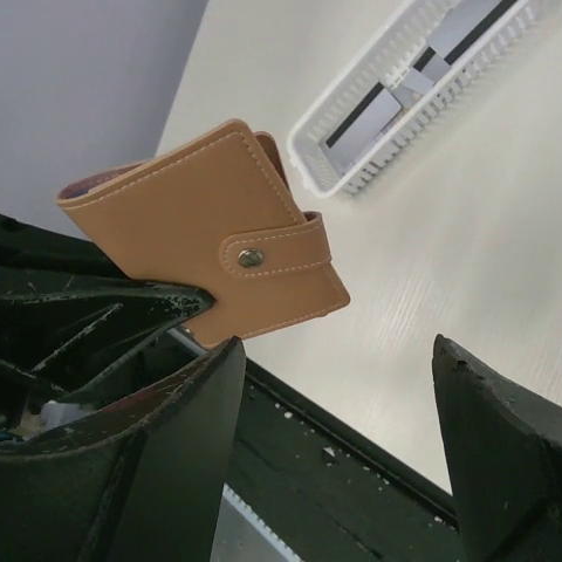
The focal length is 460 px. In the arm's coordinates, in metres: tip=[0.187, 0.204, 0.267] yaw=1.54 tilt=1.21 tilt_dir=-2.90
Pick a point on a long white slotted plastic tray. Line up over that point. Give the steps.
Long white slotted plastic tray: pixel (385, 61)
Going straight down, the gripper lands at: (532, 379)
Offset right in the picture ≈ -0.106 m
Offset up in the picture ≈ 0.320 m
Picture right, in the arm's axes = (cos(yaw), sin(yaw)) = (cos(1.54), sin(1.54)) = (0.031, 1.000)
Picture up, in the arm's axes = (-sin(yaw), cos(yaw)) = (-1.000, 0.031)
Move = offset right * picture right + offset up * picture up = -0.106 * (0.031, 1.000) + 0.320 * (-1.000, 0.031) = (-0.323, -0.096) m
Target = tip + move = (0.187, 0.204) + (-0.323, -0.096) = (-0.136, 0.108) m
Length of the move = sqrt((-0.323)^2 + (-0.096)^2) = 0.337 m
Lined up already (within 0.02 m)? 0.337 >= 0.02, so no
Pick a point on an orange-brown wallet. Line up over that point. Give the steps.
Orange-brown wallet: pixel (205, 216)
Going straight down, the gripper lands at: (532, 379)
Offset right in the picture ≈ -0.043 m
Offset up in the picture ≈ 0.048 m
Picture right, in the arm's axes = (cos(yaw), sin(yaw)) = (cos(1.54), sin(1.54)) = (0.031, 1.000)
Picture up, in the arm's axes = (-sin(yaw), cos(yaw)) = (-1.000, 0.031)
Move = offset right * picture right + offset up * picture up = -0.043 * (0.031, 1.000) + 0.048 * (-1.000, 0.031) = (-0.049, -0.042) m
Target = tip + move = (0.187, 0.204) + (-0.049, -0.042) = (0.138, 0.162) m
Length of the move = sqrt((-0.049)^2 + (-0.042)^2) = 0.065 m
Lined up already (within 0.02 m)? 0.065 >= 0.02, so no
